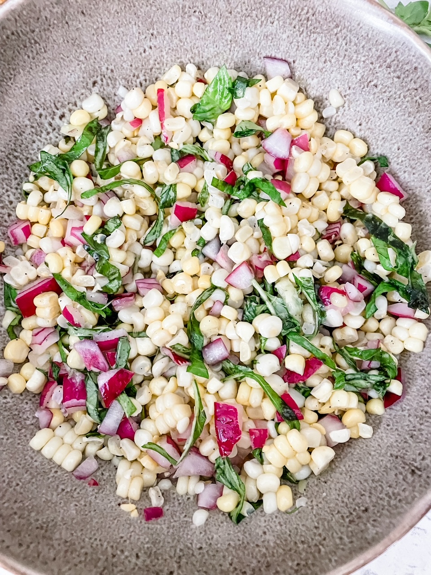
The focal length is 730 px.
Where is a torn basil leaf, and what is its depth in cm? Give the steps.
Location: (214, 98)
Opposite edges: (200, 121), (228, 73)
Apparent span = sqrt((228 - 200)^2 + (121 - 73)^2) = 56 px
True span: about 2.6 cm
Depth = focal length * true span / apparent span = 730 * 2.6 / 56 = 33.9 cm
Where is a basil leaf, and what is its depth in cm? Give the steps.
Location: (196, 422)
Opposite edges: (178, 464), (195, 381)
Apparent span = sqrt((195 - 178)^2 + (464 - 381)^2) = 85 px
True span: about 3.6 cm
Depth = focal length * true span / apparent span = 730 * 3.6 / 85 = 30.9 cm
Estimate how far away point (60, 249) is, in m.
0.33
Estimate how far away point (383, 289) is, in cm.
32.4
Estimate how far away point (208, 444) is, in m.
0.31
